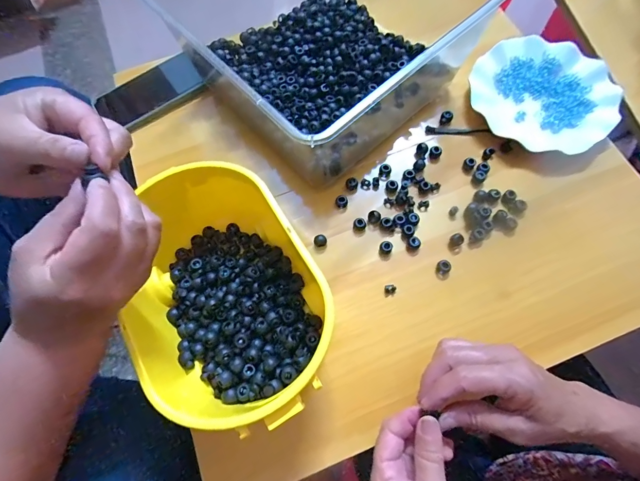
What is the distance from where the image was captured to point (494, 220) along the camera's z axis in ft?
1.334

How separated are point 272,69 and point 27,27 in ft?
4.529

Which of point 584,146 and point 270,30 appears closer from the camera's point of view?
point 584,146

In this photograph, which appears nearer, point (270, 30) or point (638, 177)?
point (638, 177)

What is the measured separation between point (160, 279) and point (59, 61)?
1431 mm

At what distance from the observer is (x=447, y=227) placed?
40.9cm

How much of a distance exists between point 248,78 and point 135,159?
0.631 ft

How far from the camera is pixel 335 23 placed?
49.4 centimetres

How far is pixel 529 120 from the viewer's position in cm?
45.6

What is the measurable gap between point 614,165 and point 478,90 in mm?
195

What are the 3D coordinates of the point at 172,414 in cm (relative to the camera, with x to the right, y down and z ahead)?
(-11.2, 13.2, 25.9)

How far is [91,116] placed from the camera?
0.771ft

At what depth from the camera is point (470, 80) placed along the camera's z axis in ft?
1.522

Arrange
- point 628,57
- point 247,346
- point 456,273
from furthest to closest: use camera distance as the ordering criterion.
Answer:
point 628,57, point 456,273, point 247,346

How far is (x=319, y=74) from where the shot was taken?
18.52 inches

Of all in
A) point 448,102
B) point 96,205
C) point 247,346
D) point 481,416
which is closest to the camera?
point 96,205

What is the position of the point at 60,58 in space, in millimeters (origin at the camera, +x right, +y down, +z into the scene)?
(-989, -694, 1295)

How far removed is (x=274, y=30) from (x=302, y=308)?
412mm

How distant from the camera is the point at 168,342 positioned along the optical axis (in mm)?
335

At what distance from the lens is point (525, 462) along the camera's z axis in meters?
0.371

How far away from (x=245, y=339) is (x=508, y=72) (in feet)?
1.603

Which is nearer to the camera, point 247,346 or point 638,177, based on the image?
point 247,346

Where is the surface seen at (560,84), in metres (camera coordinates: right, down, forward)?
(0.326, -0.212, 0.462)
